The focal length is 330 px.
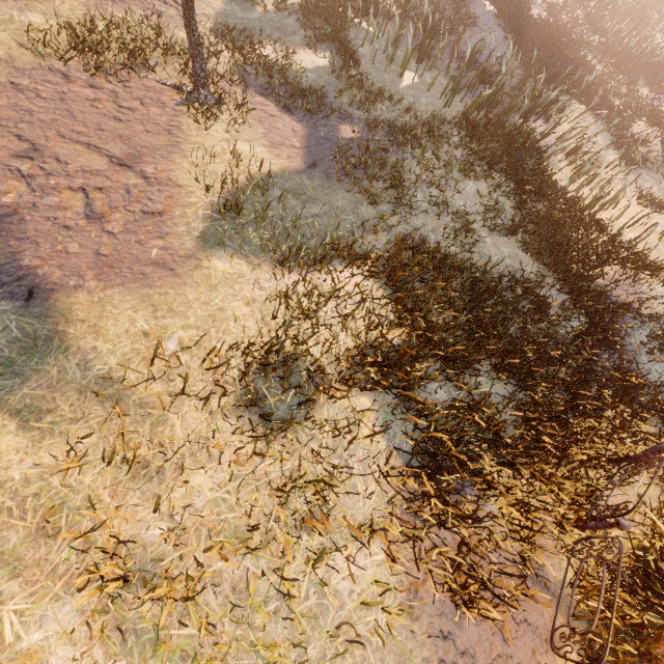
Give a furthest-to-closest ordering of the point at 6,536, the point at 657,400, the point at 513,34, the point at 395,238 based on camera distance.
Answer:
1. the point at 513,34
2. the point at 657,400
3. the point at 395,238
4. the point at 6,536

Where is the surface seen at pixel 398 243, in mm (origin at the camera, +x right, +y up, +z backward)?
(1240, 1644, -6152)

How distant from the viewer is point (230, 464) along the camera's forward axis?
3.30 metres

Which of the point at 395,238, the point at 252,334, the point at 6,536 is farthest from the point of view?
the point at 395,238

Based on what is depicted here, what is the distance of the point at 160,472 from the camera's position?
3.28 metres

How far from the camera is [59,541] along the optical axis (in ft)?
9.25

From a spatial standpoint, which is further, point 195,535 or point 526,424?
point 526,424

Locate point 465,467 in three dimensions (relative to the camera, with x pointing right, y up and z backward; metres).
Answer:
(1.72, -1.75, -4.28)

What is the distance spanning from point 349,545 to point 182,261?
13.6ft

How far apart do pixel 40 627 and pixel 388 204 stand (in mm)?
7372

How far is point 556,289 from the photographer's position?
25.6 ft

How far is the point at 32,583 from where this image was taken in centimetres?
265

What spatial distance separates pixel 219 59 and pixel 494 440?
9.98m

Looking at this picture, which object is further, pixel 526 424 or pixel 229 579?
pixel 526 424

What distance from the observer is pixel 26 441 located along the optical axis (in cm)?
313

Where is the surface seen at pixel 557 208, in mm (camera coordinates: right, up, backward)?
(6903, 3793, -10156)

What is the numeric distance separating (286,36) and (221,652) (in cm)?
1236

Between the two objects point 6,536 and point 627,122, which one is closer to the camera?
point 6,536

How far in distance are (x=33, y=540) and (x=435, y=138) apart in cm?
1053

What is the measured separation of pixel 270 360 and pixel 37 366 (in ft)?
7.97

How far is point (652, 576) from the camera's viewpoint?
5.28 meters

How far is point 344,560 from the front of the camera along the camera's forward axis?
342 centimetres

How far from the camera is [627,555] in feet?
18.1
